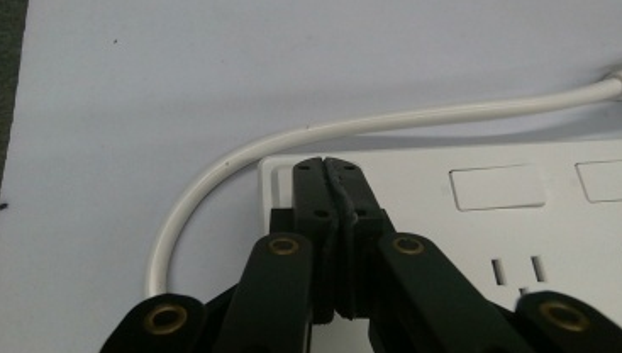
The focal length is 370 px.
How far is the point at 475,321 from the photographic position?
2.16 inches

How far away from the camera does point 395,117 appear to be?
0.465ft

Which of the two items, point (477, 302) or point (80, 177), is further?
point (80, 177)

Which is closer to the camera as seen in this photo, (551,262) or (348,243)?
(348,243)

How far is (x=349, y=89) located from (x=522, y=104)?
2.63 inches

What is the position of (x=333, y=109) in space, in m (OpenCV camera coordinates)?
(0.009, -0.028, 0.158)

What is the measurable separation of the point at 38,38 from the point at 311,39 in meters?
0.121

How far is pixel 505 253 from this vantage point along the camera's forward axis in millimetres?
115

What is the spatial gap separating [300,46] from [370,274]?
121mm

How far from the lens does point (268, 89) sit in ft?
0.523

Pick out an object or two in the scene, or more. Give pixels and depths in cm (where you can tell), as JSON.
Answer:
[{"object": "looping cable", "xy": [338, 129]}, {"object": "power strip", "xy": [480, 229], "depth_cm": 11.7}]

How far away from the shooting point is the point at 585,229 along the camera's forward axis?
0.393 ft

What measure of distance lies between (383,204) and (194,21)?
0.122 metres

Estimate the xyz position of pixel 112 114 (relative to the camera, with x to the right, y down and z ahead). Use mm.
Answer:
(-82, -26, 149)

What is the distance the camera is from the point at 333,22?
0.174 m

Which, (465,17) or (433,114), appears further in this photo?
(465,17)

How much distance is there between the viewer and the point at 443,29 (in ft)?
0.579

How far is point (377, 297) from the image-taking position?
7.6cm
